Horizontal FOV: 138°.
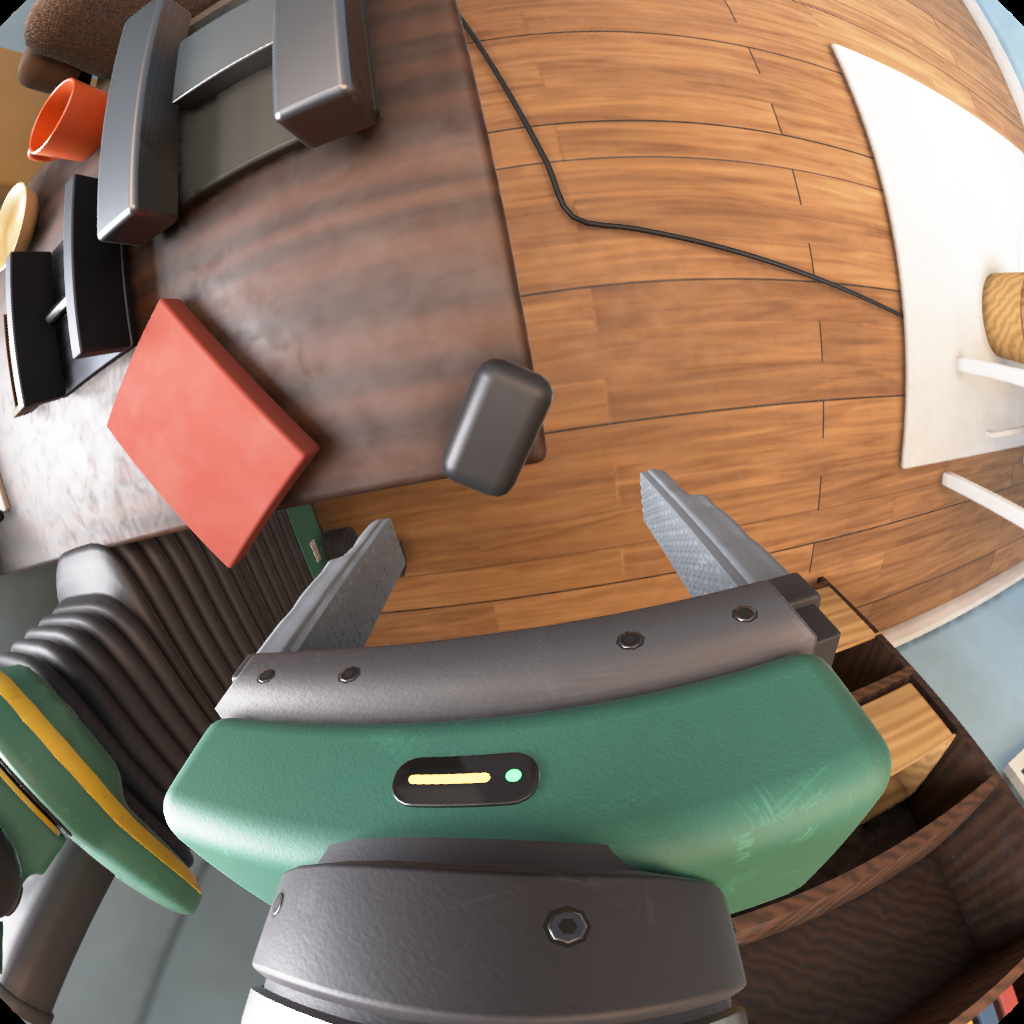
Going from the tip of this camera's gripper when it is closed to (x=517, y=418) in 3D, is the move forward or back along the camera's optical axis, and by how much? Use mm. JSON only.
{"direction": "forward", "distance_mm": 105}

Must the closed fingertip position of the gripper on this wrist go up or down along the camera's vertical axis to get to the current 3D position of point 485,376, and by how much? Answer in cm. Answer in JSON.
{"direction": "up", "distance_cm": 9.7}

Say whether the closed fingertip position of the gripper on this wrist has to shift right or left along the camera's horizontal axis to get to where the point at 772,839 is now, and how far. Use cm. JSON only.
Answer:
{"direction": "right", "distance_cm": 2.6}

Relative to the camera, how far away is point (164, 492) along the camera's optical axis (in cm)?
32.3

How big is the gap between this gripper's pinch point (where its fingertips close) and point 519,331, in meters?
0.181

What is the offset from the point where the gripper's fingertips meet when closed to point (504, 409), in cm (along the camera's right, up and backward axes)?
(-0.8, 7.4, -10.3)

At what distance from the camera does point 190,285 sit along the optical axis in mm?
278

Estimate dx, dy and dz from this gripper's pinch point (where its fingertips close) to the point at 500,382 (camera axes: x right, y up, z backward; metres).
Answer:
(-0.010, 0.092, -0.096)

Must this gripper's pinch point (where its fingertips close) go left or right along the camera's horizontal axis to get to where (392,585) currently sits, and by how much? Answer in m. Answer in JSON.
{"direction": "left", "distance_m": 0.053}

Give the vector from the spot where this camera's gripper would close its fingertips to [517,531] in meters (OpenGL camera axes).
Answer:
(0.013, -0.051, -1.009)

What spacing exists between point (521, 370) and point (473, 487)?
93 mm

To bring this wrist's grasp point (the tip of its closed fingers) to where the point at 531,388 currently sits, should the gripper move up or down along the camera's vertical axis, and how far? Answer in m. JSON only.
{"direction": "up", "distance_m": 0.088}

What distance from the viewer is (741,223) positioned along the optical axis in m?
0.845

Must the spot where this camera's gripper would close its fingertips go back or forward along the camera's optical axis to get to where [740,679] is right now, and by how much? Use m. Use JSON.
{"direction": "back", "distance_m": 0.135}

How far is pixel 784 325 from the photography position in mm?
943

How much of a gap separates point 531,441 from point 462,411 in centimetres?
5.4

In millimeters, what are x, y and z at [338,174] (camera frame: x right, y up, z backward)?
(-141, 274, -249)

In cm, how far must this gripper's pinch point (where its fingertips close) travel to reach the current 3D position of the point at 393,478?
19.2

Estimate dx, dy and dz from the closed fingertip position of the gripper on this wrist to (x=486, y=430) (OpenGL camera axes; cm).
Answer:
(-2.0, 6.1, -10.9)

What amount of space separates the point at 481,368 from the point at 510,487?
0.090 meters
